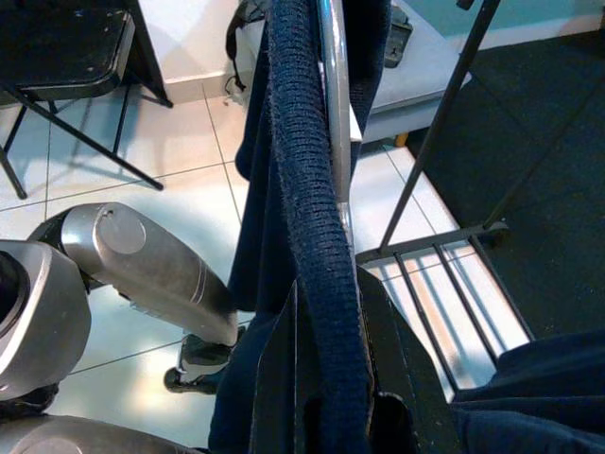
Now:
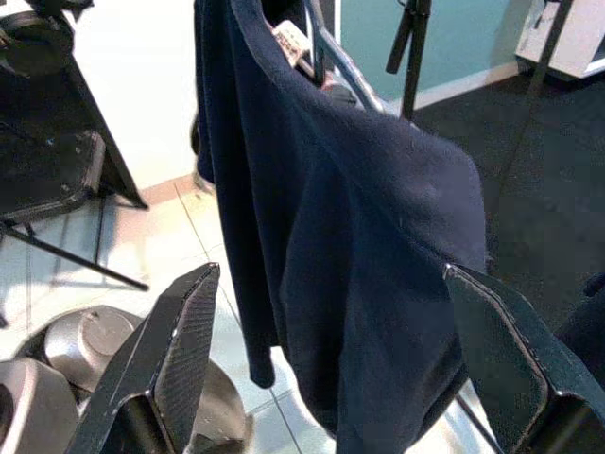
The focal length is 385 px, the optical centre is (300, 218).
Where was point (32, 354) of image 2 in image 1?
[48, 238]
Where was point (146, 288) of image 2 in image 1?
[161, 187]
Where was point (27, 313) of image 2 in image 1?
[45, 190]
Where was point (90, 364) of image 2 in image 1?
[101, 257]
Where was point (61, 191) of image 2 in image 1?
[87, 72]
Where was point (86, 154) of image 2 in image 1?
[115, 36]
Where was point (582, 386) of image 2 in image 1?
on the gripper
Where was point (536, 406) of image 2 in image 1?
on the gripper
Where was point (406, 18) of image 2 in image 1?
out of view
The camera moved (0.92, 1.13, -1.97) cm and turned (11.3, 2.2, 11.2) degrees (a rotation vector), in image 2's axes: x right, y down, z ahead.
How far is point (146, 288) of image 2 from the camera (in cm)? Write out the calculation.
Same point in image 1: (161, 187)
Lens distortion: small
With the camera's turn undone = (161, 187) rotated by (-11.3, -2.2, -11.2) degrees = (147, 293)
Disparity in y = 293 − 288 = 5 px, too small to triangulate
Depth by eye ≈ 114.5 cm
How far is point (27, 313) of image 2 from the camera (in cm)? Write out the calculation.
Same point in image 1: (45, 190)
Lens distortion: small
With the camera's turn undone = (45, 190) rotated by (-11.3, -2.2, -11.2) degrees = (25, 320)
Disparity in y = 320 − 313 = 7 px, too small to triangulate
Depth by eye ≈ 111.2 cm
